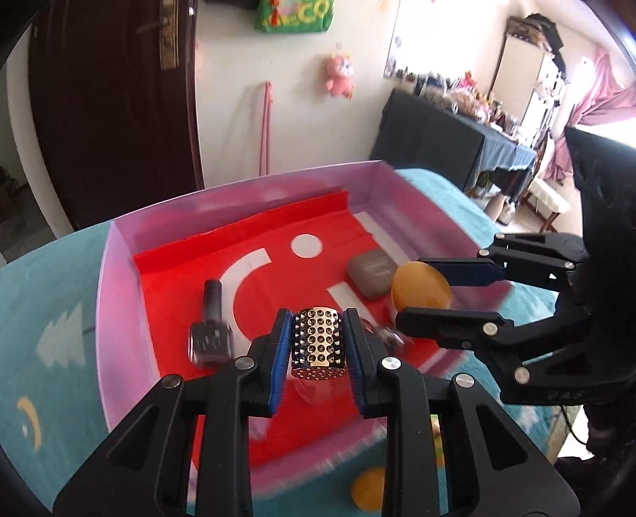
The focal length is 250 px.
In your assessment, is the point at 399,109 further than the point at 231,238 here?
Yes

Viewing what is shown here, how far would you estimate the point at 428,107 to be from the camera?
1.020 metres

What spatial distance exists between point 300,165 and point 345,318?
135.9 centimetres

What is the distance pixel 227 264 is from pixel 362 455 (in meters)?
0.210

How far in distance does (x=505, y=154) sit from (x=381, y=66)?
869 mm

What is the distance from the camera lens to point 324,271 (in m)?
0.246

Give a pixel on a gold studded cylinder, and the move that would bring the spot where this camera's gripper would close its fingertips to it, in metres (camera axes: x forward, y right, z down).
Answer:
[317,342], offset (-0.026, 0.001, 0.005)

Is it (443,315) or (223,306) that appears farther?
(223,306)

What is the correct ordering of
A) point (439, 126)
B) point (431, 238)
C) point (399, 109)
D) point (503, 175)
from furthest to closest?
1. point (503, 175)
2. point (399, 109)
3. point (439, 126)
4. point (431, 238)

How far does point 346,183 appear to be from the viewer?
28.9cm

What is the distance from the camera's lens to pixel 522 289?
264 mm

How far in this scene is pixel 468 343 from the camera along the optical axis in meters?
0.090

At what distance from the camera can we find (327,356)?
0.101m

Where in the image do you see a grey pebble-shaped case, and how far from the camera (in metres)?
(372, 273), 0.226 metres

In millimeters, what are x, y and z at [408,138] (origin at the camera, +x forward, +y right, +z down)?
(1215, 529, -657)

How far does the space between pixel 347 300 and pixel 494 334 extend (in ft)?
0.502

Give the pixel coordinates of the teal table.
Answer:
[48,318]

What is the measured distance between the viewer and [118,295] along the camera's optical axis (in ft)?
0.482

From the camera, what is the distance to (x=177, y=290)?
0.205 metres

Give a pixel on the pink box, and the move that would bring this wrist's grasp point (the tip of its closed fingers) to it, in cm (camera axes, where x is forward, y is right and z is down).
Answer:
(119, 310), offset (1.0, -15.0, 0.9)

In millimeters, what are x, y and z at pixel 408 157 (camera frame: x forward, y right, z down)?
(1272, 533, -557)

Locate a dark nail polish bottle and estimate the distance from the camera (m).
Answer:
(211,330), 0.168 m
